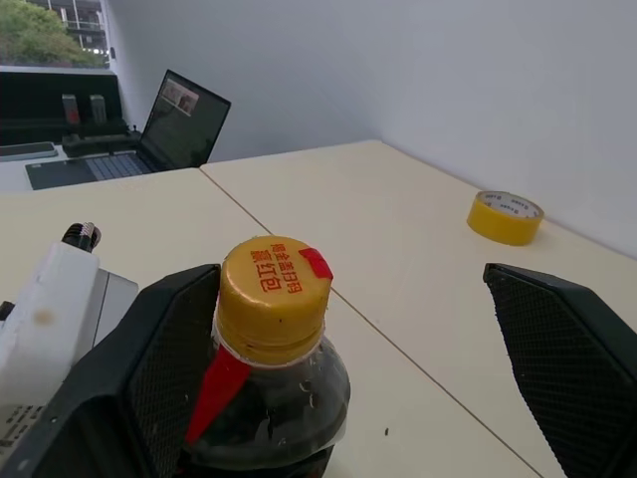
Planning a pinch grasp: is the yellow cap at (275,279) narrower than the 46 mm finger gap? yes
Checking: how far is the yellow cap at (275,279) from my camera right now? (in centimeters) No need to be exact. The yellow cap at (275,279) appears at a camera distance of 10 cm.
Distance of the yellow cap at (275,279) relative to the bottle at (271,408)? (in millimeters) The distance from the bottle at (271,408) to the yellow cap at (275,279) is 37 mm.
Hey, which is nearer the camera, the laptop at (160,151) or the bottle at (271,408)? For the laptop at (160,151) versus the bottle at (271,408), closer to the camera is the bottle.
